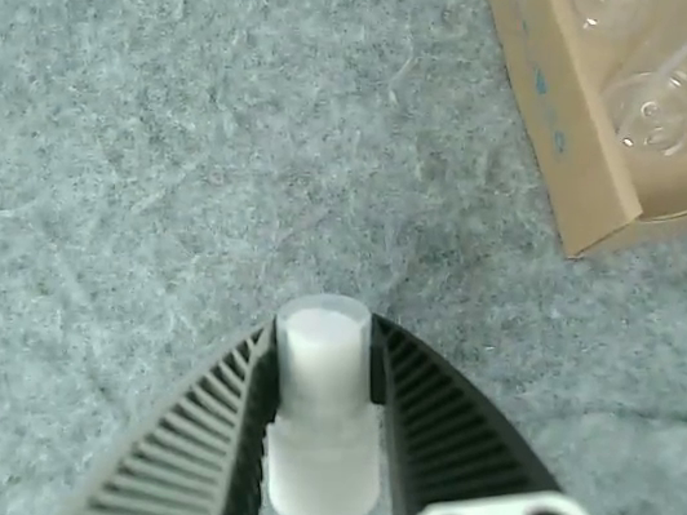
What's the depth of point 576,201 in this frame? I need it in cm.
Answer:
The camera is 19.1 centimeters from point 576,201.
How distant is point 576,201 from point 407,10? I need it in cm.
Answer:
approx 10.2 centimeters
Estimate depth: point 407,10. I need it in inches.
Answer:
It's roughly 9.1 inches from the lens.
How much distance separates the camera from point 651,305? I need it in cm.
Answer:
19.9 centimeters, roughly.
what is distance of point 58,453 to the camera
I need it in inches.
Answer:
Looks like 7.9 inches.
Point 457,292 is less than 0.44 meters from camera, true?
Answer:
yes
